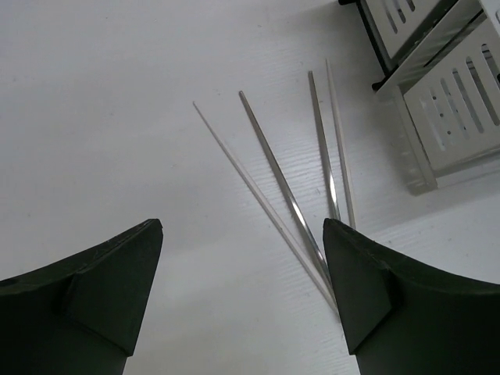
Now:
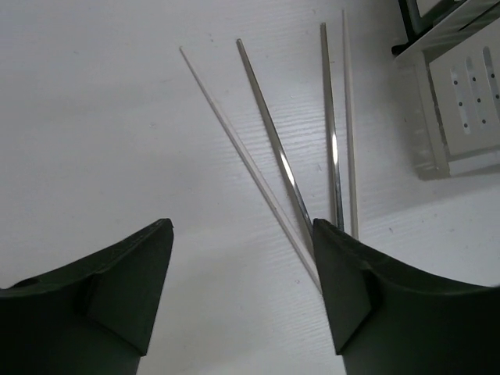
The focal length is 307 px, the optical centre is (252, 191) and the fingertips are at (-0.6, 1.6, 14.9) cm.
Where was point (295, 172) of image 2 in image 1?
[297, 197]
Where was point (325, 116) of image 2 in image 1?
[319, 147]
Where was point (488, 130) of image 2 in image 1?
[456, 143]
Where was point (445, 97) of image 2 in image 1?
[420, 121]
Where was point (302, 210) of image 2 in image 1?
[306, 230]
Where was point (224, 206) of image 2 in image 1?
[236, 230]
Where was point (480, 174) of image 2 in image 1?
[465, 186]
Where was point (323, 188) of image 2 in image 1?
[323, 209]
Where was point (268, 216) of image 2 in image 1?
[276, 236]
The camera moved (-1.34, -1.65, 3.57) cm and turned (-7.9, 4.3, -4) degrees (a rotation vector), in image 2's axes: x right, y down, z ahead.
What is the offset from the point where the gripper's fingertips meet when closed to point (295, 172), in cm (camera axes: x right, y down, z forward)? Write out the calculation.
Match in image 1: (297, 197)
Lens distortion: small
With the camera's turn undone = (297, 197) rotated by (7.9, -4.3, 4) degrees = (275, 157)
Parallax in x = 275 - 295 = -20 px
Pixels from centre = 275 - 252 = 23 px
Depth = (focal length · move right - pixels from centre · move ahead) / parallax = (307 · (-1.34) - 23 · 3.57) / (-20) = (-411.38 - 82.11) / (-20) = -493.49 / (-20) = 24.7 cm
Right of the camera = (x - centre x) · depth / focal length = (295 - 252) · 24.7 / 307 = 3.5 cm
Down from the camera = (y - centre y) · depth / focal length = (172 - 191) · 24.7 / 307 = -1.5 cm
Offset = (right, down, depth) - fingertips = (3.5, -1.5, 24.7) - (-0.6, 1.6, 14.9) = (4.1, -3.1, 9.8) cm
Between the fingers? no
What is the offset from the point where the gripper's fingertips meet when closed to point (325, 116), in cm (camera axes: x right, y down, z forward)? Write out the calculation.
Match in image 1: (319, 147)
Lens distortion: small
With the camera's turn undone = (319, 147) rotated by (7.9, -4.3, 4) degrees = (301, 108)
Parallax in x = 301 - 325 = -24 px
Pixels from centre = 301 - 252 = 49 px
Depth = (focal length · move right - pixels from centre · move ahead) / parallax = (307 · (-1.34) - 49 · 3.57) / (-24) = (-411.38 - 174.93) / (-24) = -586.31 / (-24) = 24.4 cm
Right of the camera = (x - centre x) · depth / focal length = (325 - 252) · 24.4 / 307 = 5.8 cm
Down from the camera = (y - centre y) · depth / focal length = (116 - 191) · 24.4 / 307 = -6.0 cm
Offset = (right, down, depth) - fingertips = (5.8, -6.0, 24.4) - (-0.6, 1.6, 14.9) = (6.4, -7.6, 9.5) cm
Between the fingers? no
